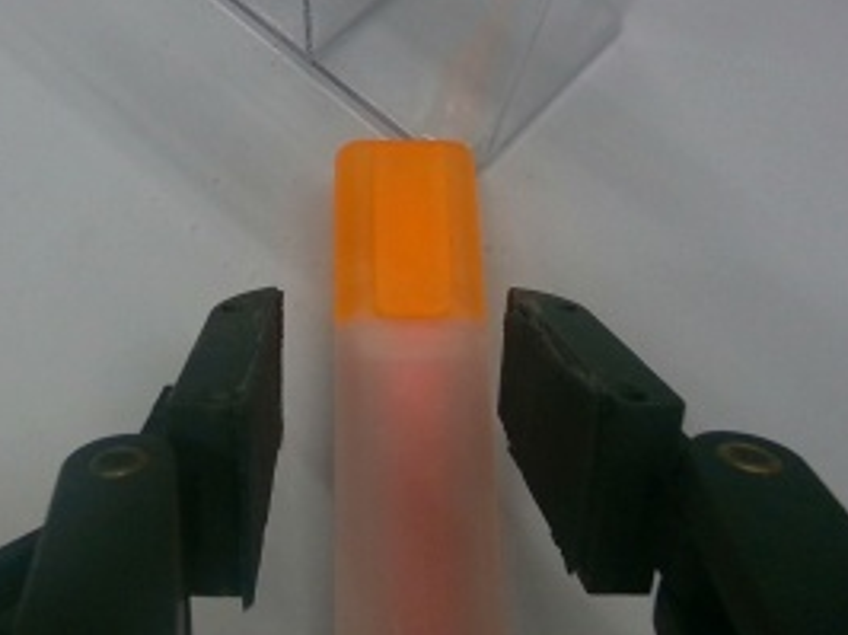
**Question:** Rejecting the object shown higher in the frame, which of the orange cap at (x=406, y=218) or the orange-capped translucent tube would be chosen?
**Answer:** The orange-capped translucent tube

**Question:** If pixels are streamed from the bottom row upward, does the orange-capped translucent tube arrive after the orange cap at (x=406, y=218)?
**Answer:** No

